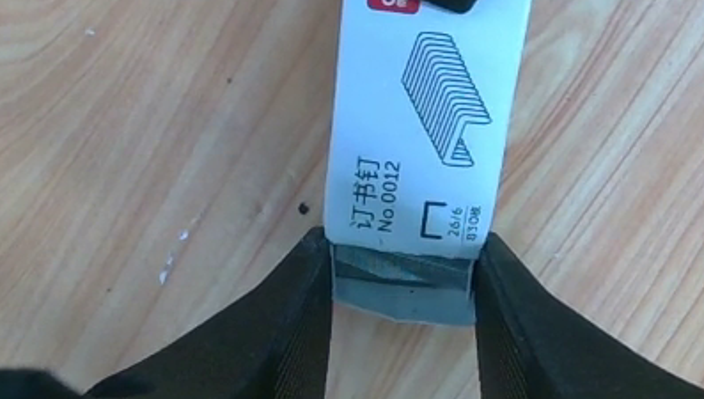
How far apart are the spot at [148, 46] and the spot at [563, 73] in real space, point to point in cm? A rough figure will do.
8 centimeters
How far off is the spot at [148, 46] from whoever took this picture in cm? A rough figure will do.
15 centimeters
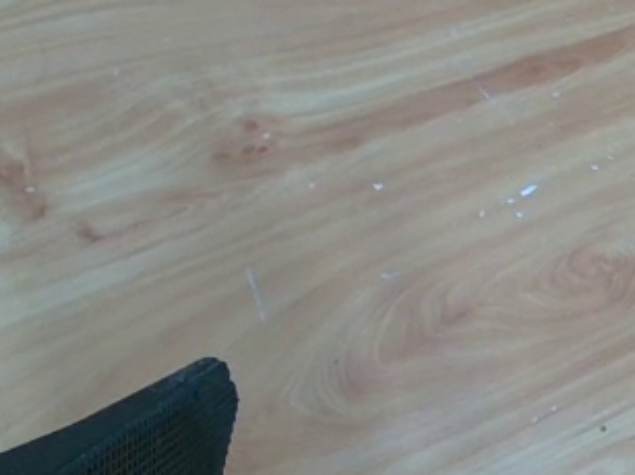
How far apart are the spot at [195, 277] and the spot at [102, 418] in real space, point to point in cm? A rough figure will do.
24 centimeters
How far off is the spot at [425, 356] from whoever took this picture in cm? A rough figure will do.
37 centimeters
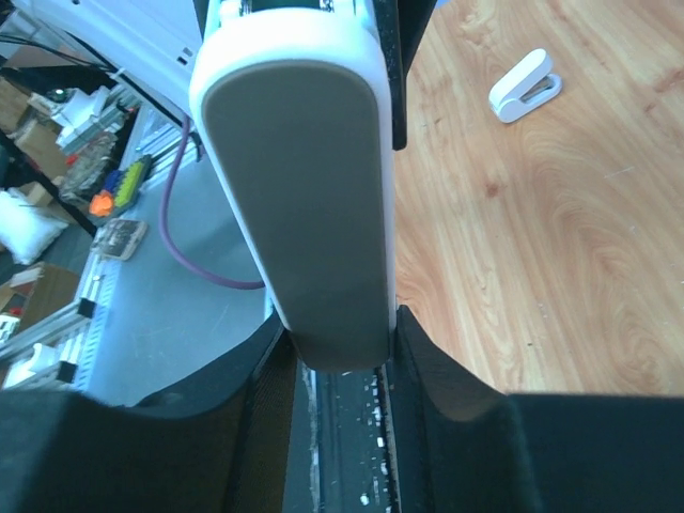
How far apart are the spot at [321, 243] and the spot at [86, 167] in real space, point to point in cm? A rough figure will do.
190 centimeters
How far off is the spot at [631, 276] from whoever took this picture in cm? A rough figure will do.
31 centimeters
